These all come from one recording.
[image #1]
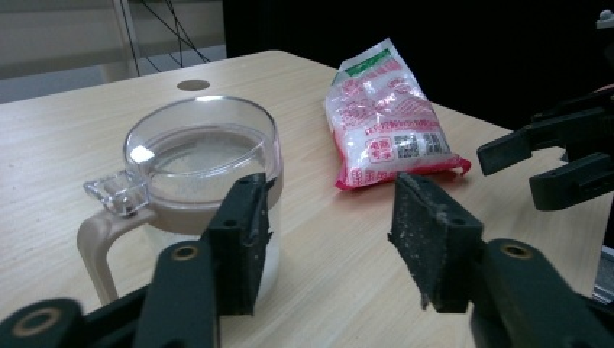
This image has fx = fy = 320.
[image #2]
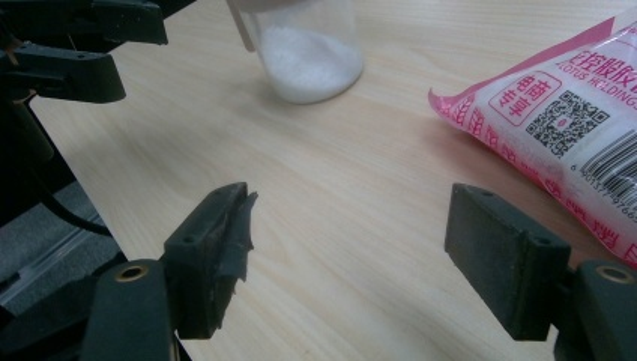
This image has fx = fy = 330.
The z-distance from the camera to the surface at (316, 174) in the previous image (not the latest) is 12.7 inches.
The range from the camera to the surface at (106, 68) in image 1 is 56.8 inches.
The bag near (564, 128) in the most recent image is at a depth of 5.0 inches.
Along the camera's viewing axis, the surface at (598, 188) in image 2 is 4.5 inches out.
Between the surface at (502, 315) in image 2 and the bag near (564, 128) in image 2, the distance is 3.6 inches.
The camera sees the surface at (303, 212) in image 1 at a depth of 10.8 inches.
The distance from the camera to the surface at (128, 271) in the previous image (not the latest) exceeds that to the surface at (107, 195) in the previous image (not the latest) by 3.5 inches.
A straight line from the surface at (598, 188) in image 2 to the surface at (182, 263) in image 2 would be 5.3 inches long.
